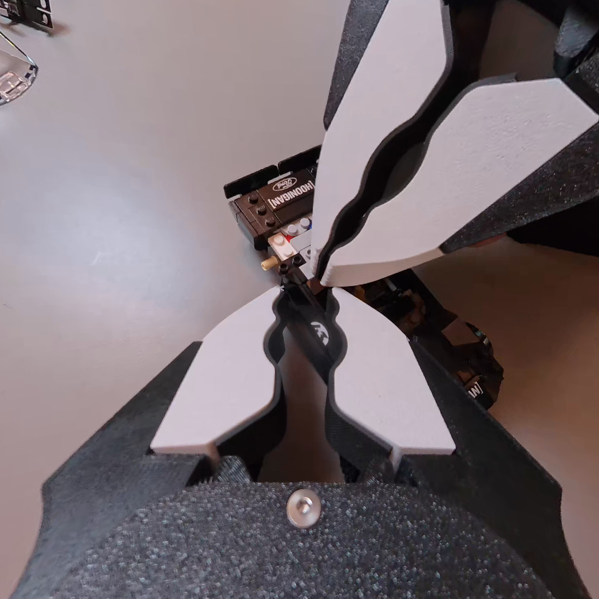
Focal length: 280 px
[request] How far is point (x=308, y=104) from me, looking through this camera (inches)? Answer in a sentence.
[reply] The camera sees point (x=308, y=104) at a depth of 8.7 in.
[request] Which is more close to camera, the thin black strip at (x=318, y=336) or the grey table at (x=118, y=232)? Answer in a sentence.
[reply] In this photo, of the thin black strip at (x=318, y=336) and the grey table at (x=118, y=232), the one closer to the camera is the thin black strip.
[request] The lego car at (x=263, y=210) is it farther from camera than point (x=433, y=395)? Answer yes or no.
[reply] yes
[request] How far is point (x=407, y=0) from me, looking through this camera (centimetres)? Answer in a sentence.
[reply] Along the camera's viewing axis, point (x=407, y=0) is 7.8 cm out.
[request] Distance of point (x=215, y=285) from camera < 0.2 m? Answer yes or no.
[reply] yes
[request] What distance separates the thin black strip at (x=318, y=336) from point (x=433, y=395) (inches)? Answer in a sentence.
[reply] In the real scene, the thin black strip at (x=318, y=336) and point (x=433, y=395) are separated by 2.7 in, point to point.
